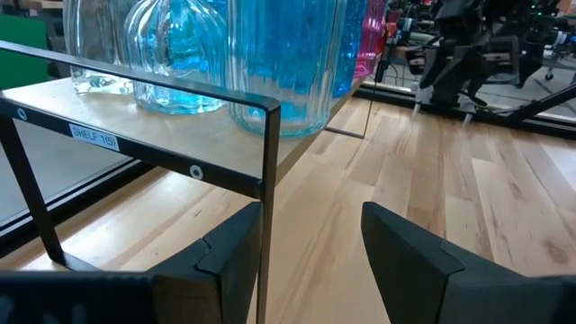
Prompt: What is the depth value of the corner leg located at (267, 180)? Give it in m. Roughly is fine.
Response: 0.13 m

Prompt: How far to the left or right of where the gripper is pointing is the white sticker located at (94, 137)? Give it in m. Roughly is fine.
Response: 0.12 m left

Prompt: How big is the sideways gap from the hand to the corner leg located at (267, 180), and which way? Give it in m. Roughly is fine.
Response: 0.02 m left

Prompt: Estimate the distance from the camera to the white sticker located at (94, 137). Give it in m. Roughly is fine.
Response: 0.16 m

